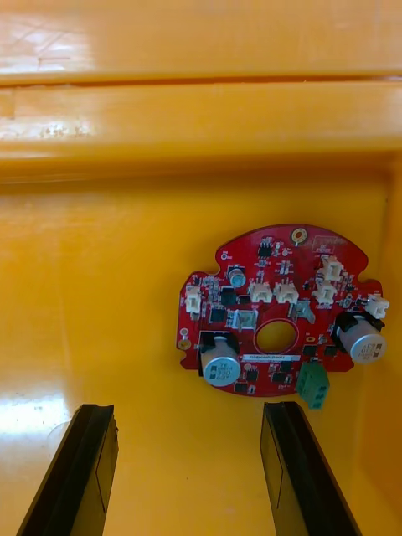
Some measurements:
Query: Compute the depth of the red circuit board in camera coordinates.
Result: 0.14 metres
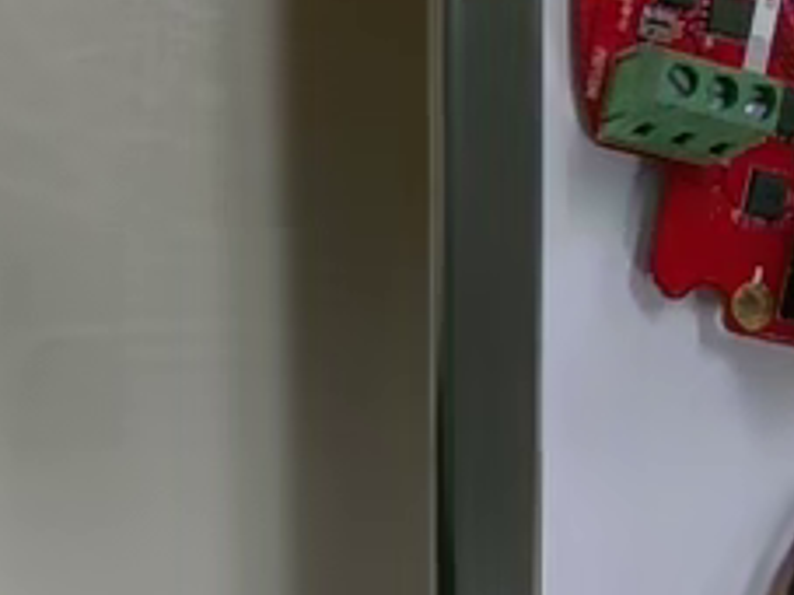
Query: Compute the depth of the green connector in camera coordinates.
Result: 0.16 metres
